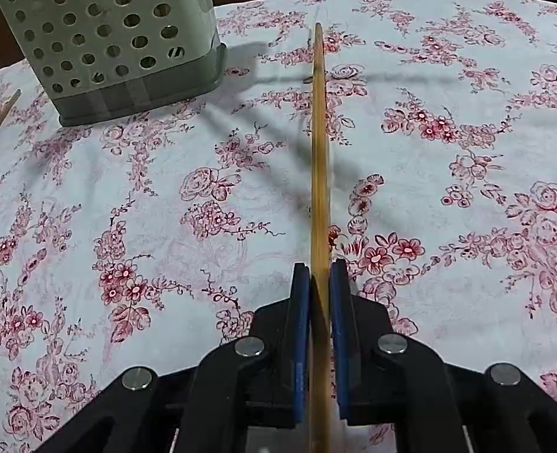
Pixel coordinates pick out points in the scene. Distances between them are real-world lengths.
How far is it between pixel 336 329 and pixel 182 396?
4.1cm

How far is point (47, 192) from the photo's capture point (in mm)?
189

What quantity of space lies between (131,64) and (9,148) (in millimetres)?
138

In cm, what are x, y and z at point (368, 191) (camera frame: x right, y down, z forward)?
(3.8, -1.5, 15.2)

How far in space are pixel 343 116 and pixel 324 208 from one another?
2.47 inches

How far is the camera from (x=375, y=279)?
0.424 feet

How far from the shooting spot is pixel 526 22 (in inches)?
8.77

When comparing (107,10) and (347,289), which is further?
(107,10)

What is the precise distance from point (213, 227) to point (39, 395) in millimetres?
112

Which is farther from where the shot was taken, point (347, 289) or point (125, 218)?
point (125, 218)

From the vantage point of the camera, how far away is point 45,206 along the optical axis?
18.2cm

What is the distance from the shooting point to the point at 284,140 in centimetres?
17.8

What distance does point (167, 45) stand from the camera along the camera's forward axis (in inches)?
7.25

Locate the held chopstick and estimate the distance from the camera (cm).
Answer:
[319, 166], 15.9 cm

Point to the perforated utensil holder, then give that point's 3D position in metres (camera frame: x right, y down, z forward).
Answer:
(102, 16), at (-0.101, -0.110, 0.160)

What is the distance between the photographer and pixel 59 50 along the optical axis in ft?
0.57

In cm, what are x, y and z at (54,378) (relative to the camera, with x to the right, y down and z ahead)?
(-9.6, 6.7, 12.5)

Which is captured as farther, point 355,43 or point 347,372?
point 355,43

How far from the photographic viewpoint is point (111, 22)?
16.5 centimetres
